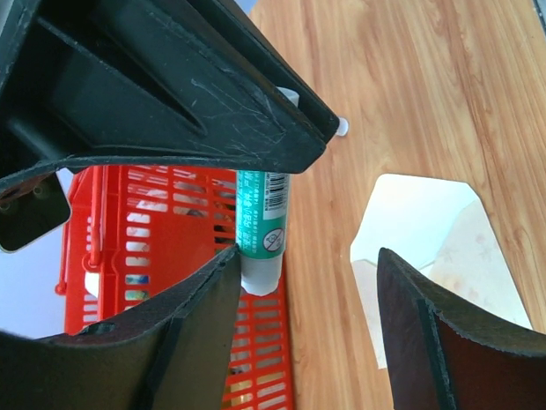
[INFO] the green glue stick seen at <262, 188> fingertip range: 3.5 cm
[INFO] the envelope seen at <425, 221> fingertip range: 22.6 cm
